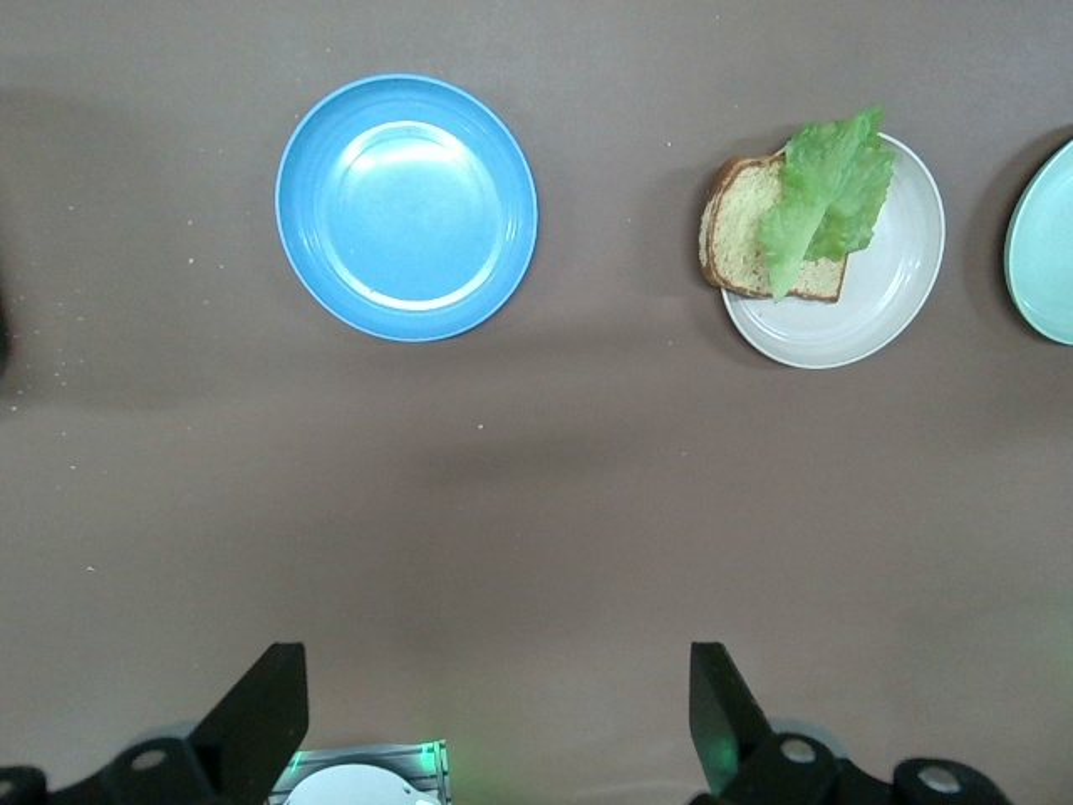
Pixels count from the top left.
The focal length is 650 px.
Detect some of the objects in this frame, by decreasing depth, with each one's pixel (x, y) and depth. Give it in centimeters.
1. white plate: [886, 284]; 57.2 cm
2. blue plate: [406, 207]; 51.4 cm
3. bread slice: [741, 190]; 49.3 cm
4. green lettuce leaf: [837, 175]; 49.2 cm

